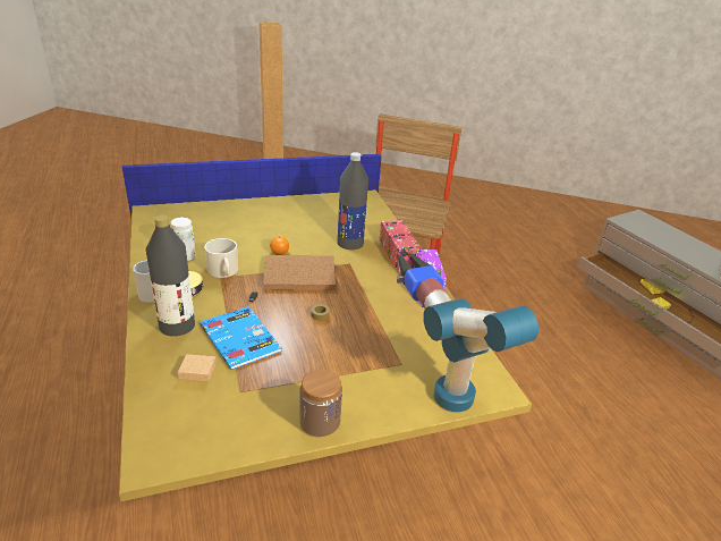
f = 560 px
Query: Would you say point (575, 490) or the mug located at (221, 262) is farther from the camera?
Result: point (575, 490)
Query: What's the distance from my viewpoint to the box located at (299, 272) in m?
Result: about 1.7 metres
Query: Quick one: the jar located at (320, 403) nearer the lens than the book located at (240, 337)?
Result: yes
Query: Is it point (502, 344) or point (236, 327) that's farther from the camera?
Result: point (236, 327)
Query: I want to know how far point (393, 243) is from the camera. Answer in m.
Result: about 1.8 metres
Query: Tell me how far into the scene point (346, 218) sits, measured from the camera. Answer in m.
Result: about 1.8 metres
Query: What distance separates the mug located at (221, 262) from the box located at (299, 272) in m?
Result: about 0.2 metres
